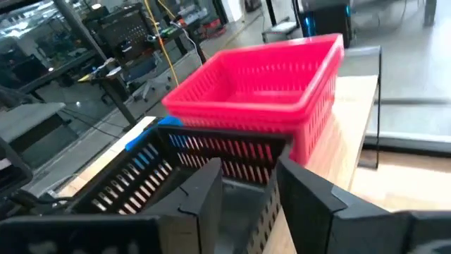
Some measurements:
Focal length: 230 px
Please report the distance between the lens and the red basket at column 261, row 89. In cm, please. Roughly is fine. Don't use digits.
Twenty-nine centimetres
Which way should you move, and how far in each direction, so you point directly at the black basket at column 148, row 170 in cm? Roughly is fine. Don't use digits.
Left by nine centimetres, down by six centimetres
What distance is the black basket at column 148, row 170 from the camera at in cm? Roughly is fine. Don't use digits.
Twenty-three centimetres
Side of the red basket at column 261, row 89 with respect to the end effector: left or right?
Right
